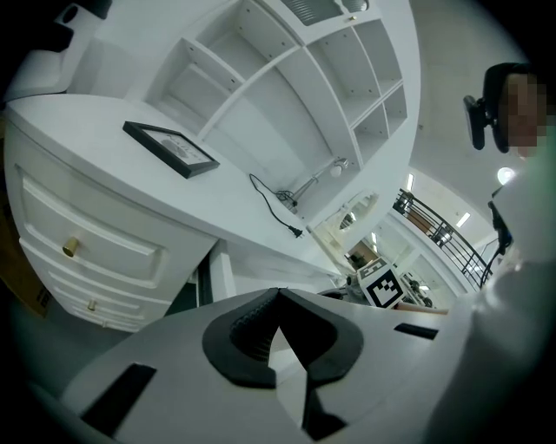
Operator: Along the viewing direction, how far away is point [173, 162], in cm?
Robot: 15.6 cm
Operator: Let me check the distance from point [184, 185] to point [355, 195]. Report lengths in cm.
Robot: 143.4 cm
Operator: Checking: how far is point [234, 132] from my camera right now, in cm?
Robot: 54.3 cm
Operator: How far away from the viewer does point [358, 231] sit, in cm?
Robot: 176.2 cm
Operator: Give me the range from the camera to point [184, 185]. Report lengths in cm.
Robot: 15.7 cm
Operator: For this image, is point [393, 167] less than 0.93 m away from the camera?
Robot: no
